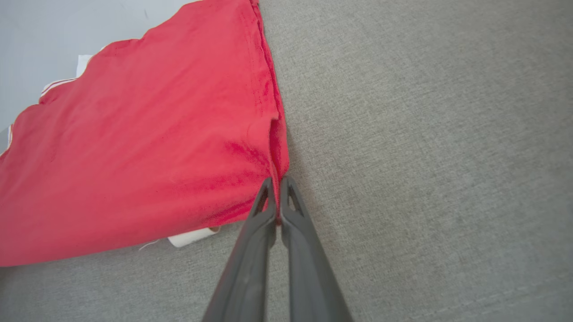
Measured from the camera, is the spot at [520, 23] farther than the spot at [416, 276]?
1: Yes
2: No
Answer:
1
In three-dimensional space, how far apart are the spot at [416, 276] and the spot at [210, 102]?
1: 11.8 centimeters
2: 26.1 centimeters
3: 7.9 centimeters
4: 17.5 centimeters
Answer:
4
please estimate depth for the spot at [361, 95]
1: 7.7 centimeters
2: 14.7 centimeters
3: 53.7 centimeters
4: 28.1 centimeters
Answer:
2
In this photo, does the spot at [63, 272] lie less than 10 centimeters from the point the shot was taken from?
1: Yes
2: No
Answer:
2
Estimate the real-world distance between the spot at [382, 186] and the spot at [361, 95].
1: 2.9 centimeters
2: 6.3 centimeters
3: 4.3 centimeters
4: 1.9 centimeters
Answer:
2
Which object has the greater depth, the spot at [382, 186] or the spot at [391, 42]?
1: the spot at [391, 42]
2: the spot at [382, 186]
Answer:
1
